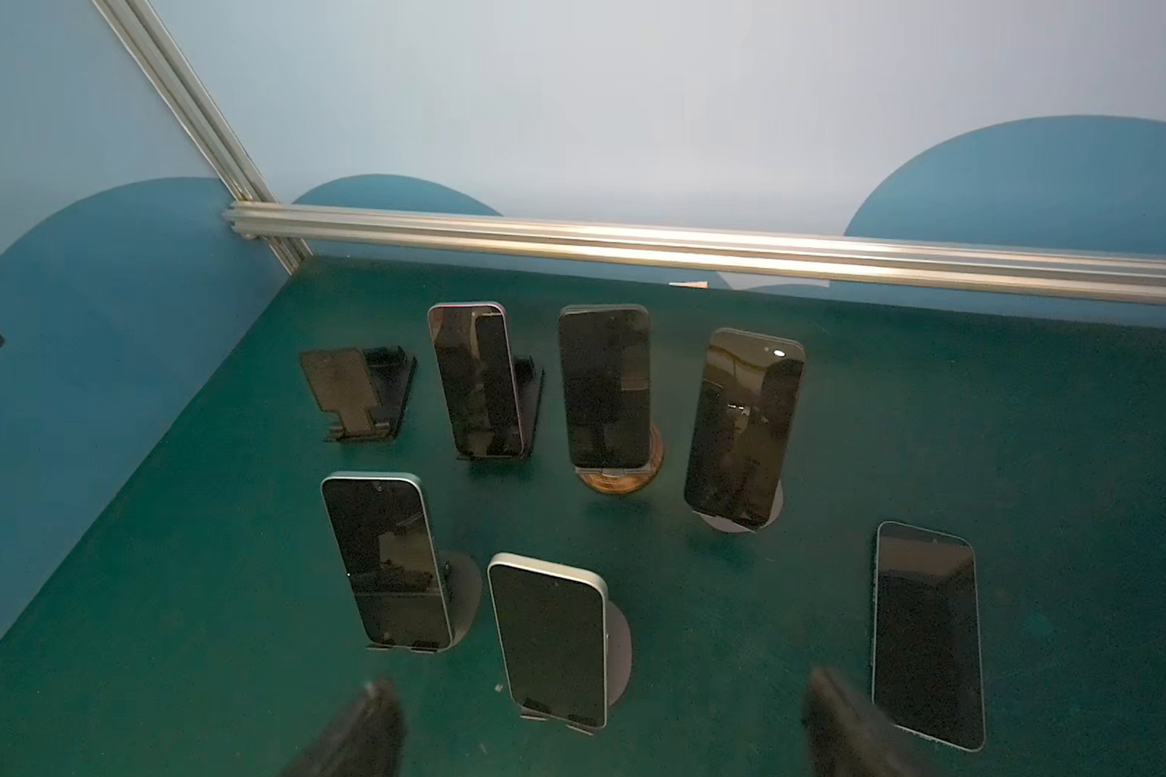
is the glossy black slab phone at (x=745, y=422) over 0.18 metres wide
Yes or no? no
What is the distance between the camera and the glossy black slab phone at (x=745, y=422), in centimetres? about 38.9 centimetres
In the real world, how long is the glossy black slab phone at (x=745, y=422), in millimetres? about 153 millimetres
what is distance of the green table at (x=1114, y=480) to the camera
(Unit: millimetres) about 435 millimetres
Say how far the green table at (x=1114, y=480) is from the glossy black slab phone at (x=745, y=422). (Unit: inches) about 13.4 inches
